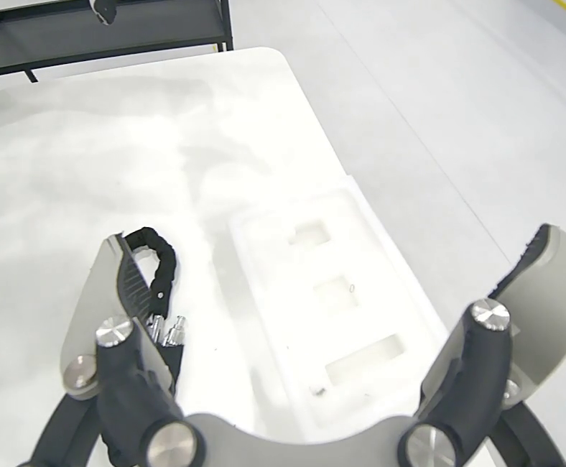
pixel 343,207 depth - 49.3 centimeters
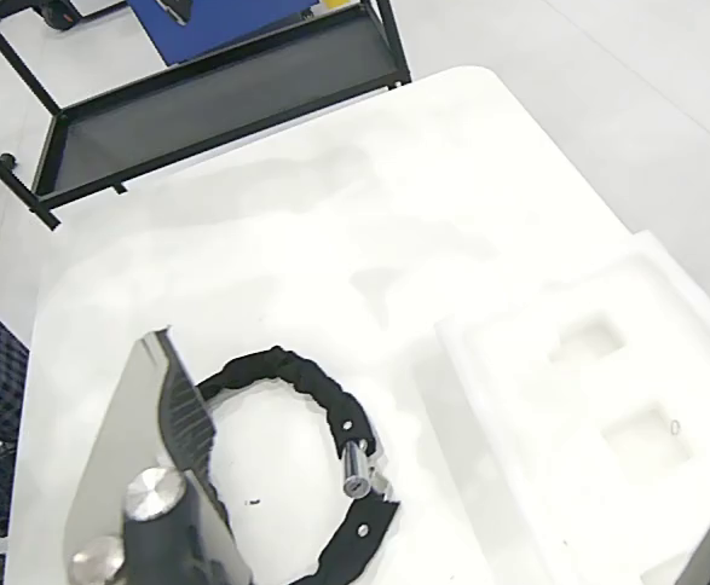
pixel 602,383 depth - 39.4 centimeters
